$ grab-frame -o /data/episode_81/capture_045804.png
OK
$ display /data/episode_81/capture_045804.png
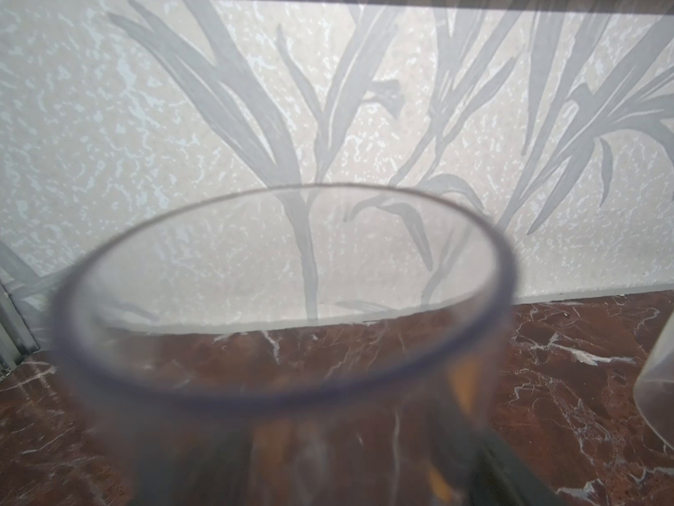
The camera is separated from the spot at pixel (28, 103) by 300 millimeters.
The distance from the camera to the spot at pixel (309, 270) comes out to 344 millimeters.
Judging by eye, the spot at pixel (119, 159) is 329 millimeters from the camera.
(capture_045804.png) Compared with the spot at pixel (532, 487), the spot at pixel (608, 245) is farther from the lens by 386 millimeters.
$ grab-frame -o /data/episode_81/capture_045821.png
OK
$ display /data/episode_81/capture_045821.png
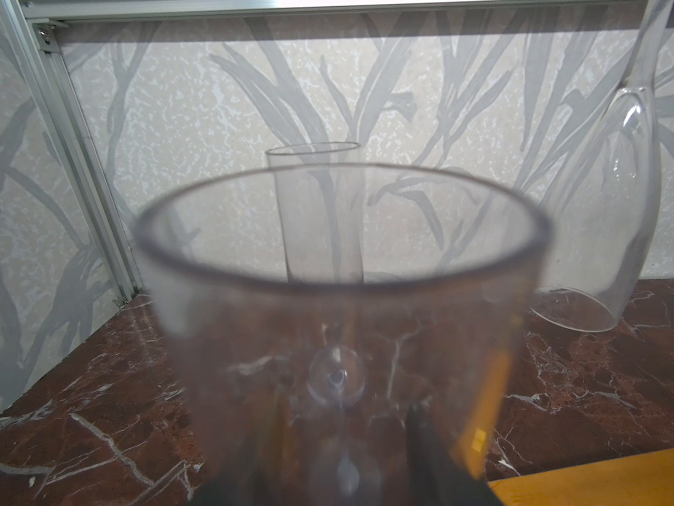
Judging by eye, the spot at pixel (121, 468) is 256 millimeters from the camera.
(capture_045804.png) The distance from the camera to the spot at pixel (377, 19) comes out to 299 millimeters.
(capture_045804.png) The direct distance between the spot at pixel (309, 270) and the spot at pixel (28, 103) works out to 327 millimeters.
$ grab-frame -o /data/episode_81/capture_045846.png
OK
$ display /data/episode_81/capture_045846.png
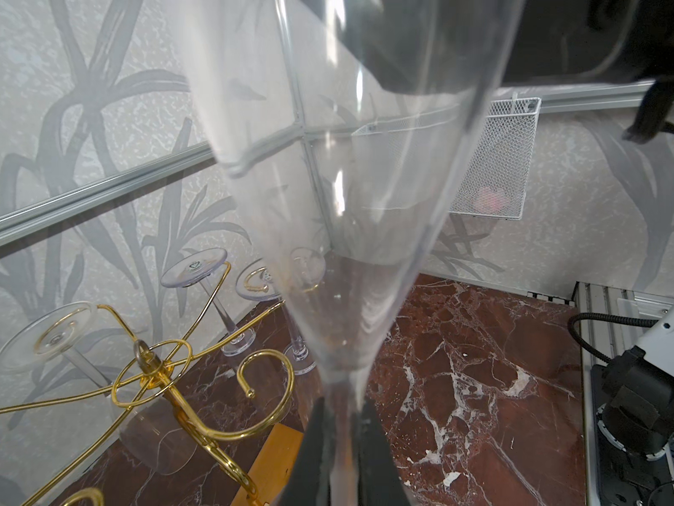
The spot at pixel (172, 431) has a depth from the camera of 337 millimeters.
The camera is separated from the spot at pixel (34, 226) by 425 millimeters.
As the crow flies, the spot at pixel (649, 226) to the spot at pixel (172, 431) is 827 millimeters.
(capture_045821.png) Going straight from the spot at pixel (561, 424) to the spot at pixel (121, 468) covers 404 millimeters.
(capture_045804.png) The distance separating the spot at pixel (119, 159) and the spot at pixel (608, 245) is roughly 703 millimeters.
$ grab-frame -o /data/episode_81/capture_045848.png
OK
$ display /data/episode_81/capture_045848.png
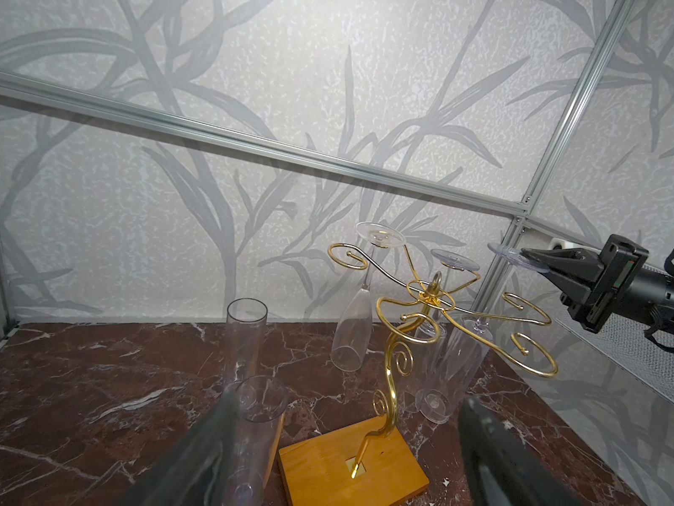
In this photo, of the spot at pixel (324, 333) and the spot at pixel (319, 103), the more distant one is the spot at pixel (324, 333).
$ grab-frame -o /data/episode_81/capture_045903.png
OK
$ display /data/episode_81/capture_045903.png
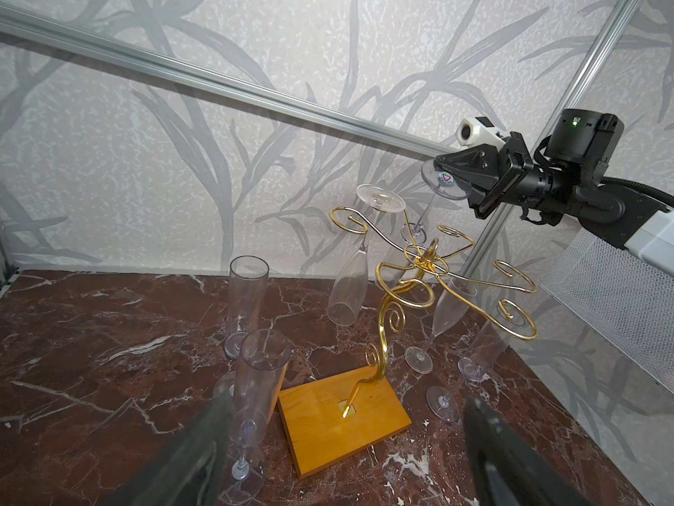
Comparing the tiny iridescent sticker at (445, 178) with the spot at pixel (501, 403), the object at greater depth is the spot at pixel (501, 403).
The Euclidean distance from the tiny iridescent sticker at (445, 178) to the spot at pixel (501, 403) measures 525 millimeters.
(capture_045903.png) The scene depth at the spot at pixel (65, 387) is 418 millimeters.
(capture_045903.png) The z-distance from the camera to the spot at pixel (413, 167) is 743 millimeters.
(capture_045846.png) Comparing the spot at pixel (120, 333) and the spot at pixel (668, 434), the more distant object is the spot at pixel (120, 333).
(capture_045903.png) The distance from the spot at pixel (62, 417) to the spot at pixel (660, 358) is 985 millimeters.
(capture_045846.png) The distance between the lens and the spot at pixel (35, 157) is 444 millimeters.
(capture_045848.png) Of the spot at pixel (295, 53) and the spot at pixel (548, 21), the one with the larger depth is the spot at pixel (548, 21).
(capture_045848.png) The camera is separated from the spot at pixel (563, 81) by 722 millimeters.
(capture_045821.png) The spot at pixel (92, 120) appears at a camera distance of 449 millimeters.
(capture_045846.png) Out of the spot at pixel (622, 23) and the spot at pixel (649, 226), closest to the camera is the spot at pixel (622, 23).
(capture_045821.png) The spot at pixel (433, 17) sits 379 millimeters from the camera.
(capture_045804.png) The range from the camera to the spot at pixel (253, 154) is 343 millimeters.
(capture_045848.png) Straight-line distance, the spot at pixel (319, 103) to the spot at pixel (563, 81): 659 millimeters.
